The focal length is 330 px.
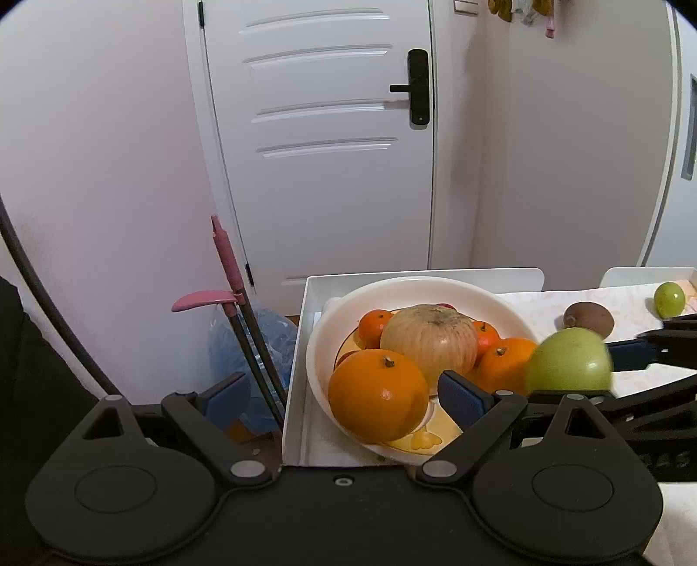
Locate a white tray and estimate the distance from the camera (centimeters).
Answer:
(305, 348), 26.5 centimeters

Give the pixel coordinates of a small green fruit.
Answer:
(669, 298)

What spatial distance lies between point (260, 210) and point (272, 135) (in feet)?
0.968

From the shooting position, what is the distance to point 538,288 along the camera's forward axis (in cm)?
33.4

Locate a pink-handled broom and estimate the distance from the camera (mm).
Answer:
[227, 261], 416 mm

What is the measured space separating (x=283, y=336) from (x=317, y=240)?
51.9 centimetres

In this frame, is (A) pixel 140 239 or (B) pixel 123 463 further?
(A) pixel 140 239

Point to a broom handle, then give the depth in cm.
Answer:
[244,344], 52.3 cm

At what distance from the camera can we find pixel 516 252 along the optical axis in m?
0.889

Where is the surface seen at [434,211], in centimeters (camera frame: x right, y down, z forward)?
(34.0, -34.5, 116.9)

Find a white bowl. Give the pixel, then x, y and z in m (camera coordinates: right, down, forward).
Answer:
[436,285], at (0.091, -0.017, 0.317)

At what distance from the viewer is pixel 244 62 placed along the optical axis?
820 millimetres

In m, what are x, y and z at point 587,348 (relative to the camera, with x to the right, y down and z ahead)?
(0.129, 0.024, 0.136)

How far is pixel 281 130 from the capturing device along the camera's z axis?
982 millimetres

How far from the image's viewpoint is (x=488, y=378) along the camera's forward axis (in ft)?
0.690

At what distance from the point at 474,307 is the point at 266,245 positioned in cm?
107.2

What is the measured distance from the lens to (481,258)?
1.194 metres

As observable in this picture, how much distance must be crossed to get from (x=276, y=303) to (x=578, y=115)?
132.1 cm

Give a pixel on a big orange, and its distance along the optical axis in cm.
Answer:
(377, 394), 18.1 cm

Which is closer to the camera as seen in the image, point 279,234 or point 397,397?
point 397,397

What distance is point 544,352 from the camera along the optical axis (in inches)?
6.05

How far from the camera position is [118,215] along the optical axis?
22.72 inches

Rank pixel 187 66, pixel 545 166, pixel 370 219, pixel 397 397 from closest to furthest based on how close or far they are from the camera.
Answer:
pixel 397 397 < pixel 545 166 < pixel 187 66 < pixel 370 219
